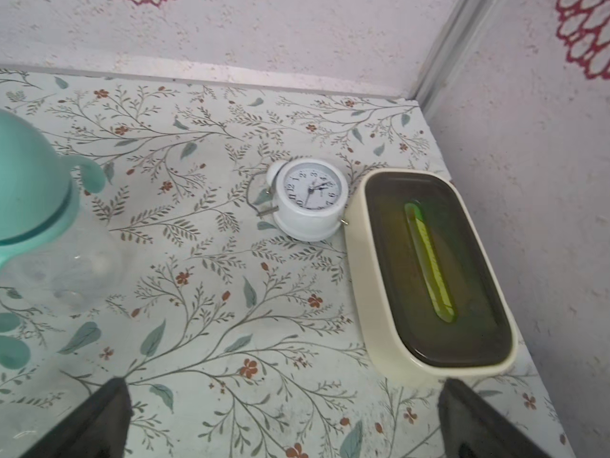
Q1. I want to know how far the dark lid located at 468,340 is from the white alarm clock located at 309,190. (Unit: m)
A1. 0.202 m.

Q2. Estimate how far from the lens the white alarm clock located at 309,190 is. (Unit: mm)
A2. 364 mm.

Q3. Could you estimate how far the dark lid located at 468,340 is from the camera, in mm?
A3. 265 mm.

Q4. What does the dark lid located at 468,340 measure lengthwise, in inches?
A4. 7.3 in.

